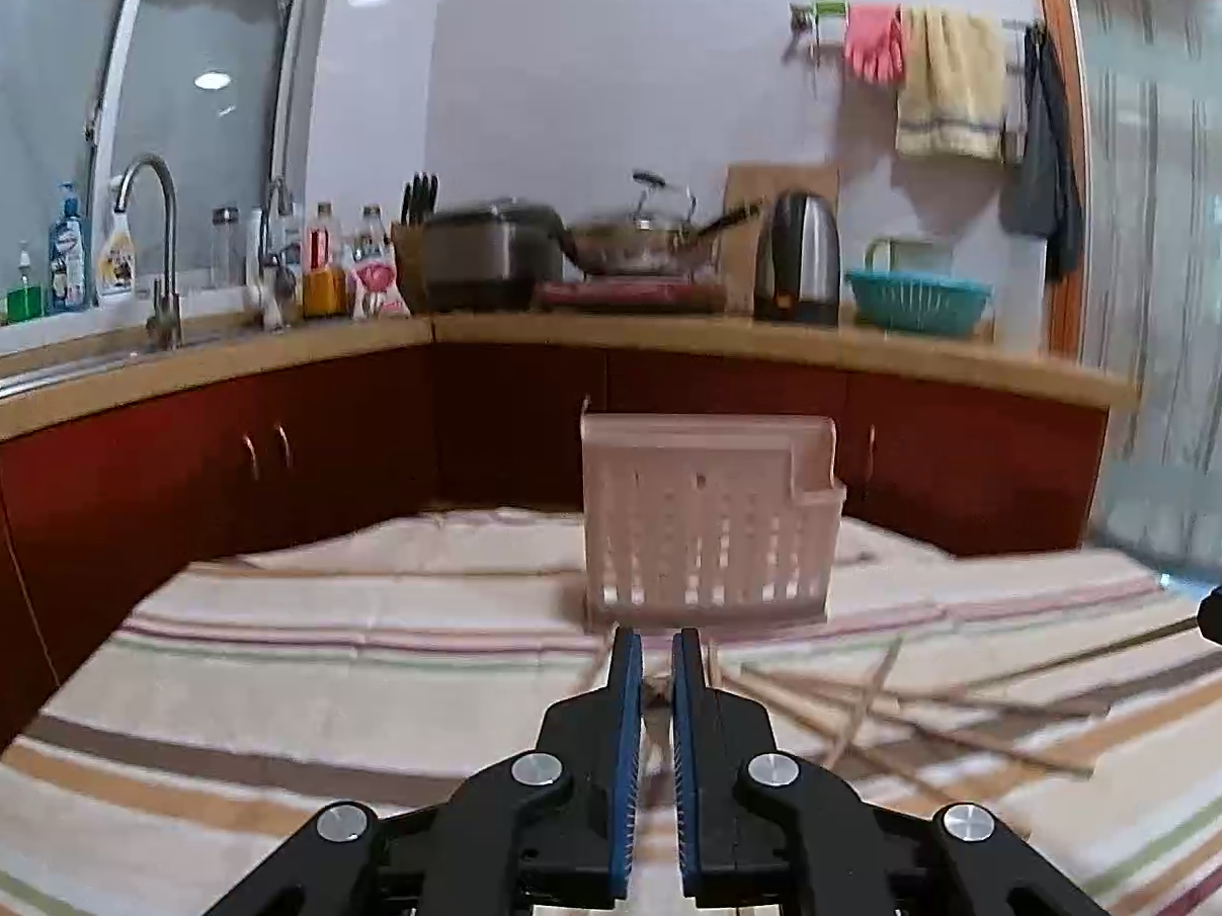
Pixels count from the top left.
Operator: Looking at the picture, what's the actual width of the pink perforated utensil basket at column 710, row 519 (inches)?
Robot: 7.0 inches
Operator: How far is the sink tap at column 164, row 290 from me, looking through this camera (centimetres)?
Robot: 88.9 centimetres
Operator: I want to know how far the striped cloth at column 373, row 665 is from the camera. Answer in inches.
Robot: 15.0 inches
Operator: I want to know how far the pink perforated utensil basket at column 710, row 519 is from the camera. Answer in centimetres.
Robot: 41.6 centimetres
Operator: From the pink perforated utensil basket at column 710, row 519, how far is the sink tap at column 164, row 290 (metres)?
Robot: 1.184 metres
